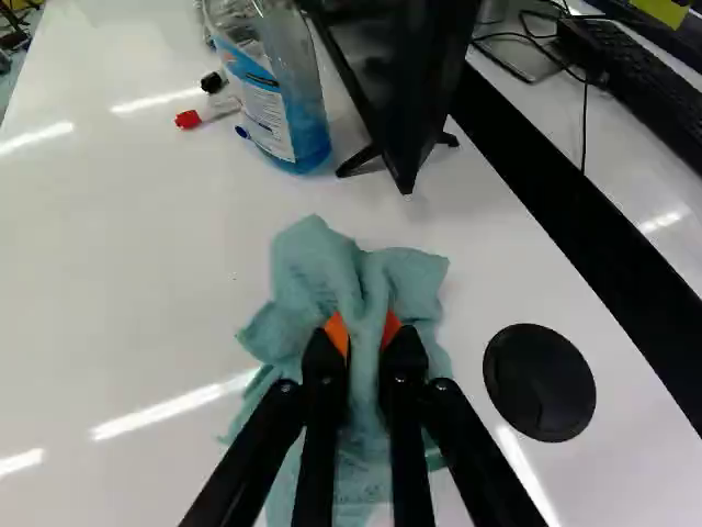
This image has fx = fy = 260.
Which is closest to the camera between the spot at pixel 451,303 and the spot at pixel 72,58?
spot at pixel 451,303

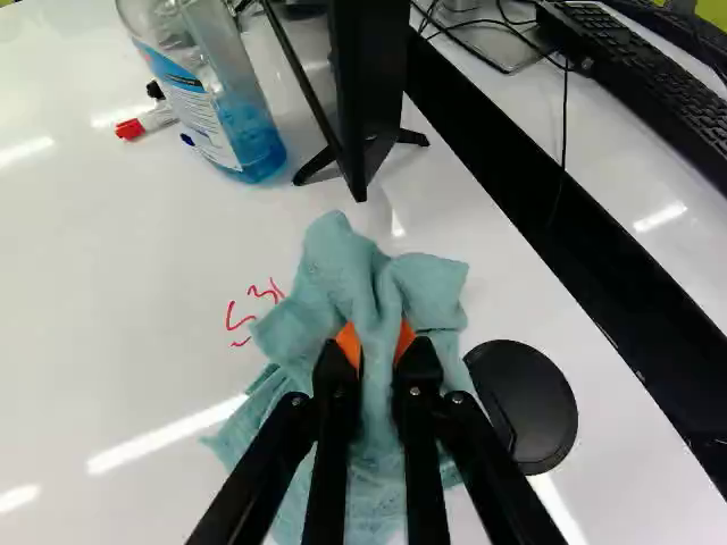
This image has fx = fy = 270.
Which is closest to the camera between the spot at pixel 623,30 and the spot at pixel 529,477?
spot at pixel 529,477

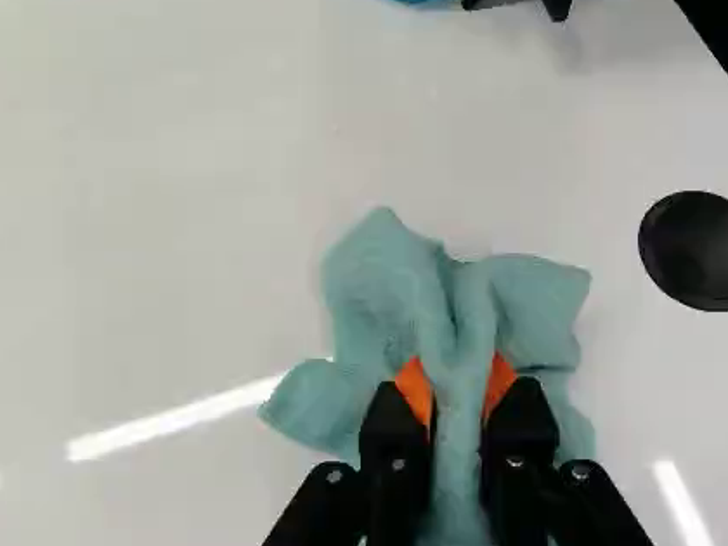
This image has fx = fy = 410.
Which is closest to the camera between the spot at pixel 130,453 and the spot at pixel 196,227?
spot at pixel 130,453

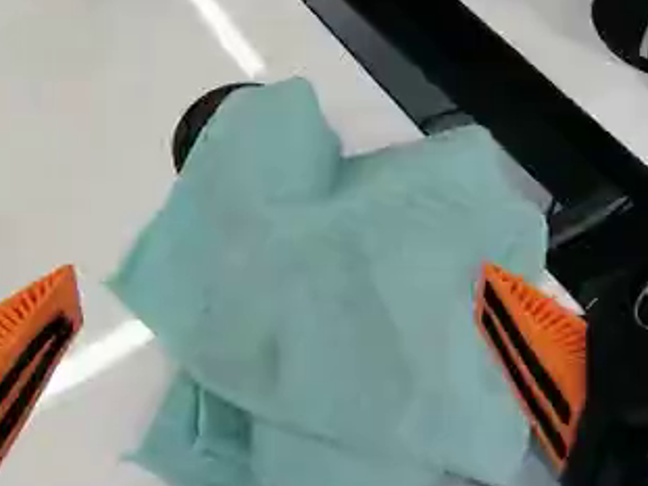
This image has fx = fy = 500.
Which is closest to the camera between the spot at pixel 82,224 and the spot at pixel 178,330?
spot at pixel 178,330

